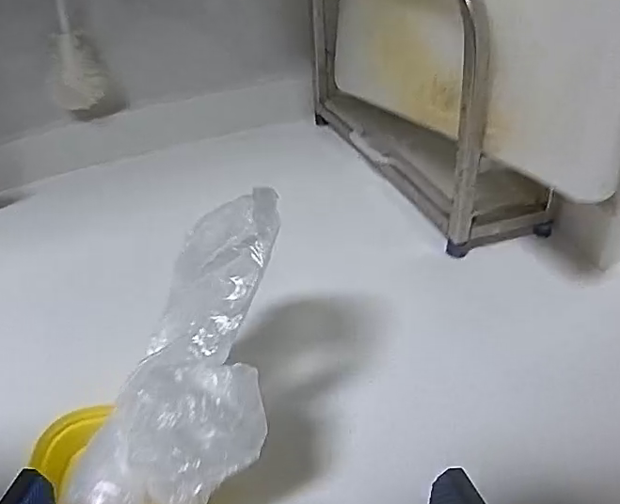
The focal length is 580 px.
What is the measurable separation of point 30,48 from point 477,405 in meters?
0.394

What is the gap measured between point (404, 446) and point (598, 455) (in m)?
0.091

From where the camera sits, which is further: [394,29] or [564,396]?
[394,29]

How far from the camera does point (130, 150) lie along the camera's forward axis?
46.2 centimetres

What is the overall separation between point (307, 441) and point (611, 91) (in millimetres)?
200

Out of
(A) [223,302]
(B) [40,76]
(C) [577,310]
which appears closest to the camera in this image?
(A) [223,302]

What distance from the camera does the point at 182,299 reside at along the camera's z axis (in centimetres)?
19.7

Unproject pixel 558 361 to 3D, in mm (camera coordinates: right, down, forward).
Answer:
(126, 51, 270)

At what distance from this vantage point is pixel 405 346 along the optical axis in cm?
27.9

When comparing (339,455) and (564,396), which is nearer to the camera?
(339,455)

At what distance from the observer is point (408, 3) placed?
0.332 m

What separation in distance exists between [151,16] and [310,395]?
0.324m

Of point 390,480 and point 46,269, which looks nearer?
point 390,480

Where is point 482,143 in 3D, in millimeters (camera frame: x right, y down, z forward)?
(93, -60, 299)

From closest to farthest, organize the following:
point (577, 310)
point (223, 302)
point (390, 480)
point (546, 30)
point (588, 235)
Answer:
point (223, 302) → point (390, 480) → point (546, 30) → point (577, 310) → point (588, 235)

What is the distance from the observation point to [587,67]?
0.226 m

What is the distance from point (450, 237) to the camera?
0.337 metres

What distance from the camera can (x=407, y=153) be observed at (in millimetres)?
387

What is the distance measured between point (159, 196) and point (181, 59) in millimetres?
125

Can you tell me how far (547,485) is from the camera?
211 millimetres

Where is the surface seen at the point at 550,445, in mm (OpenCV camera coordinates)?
(108, 80, 229)

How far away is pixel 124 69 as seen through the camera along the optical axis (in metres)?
0.431

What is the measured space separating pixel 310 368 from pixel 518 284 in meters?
0.136
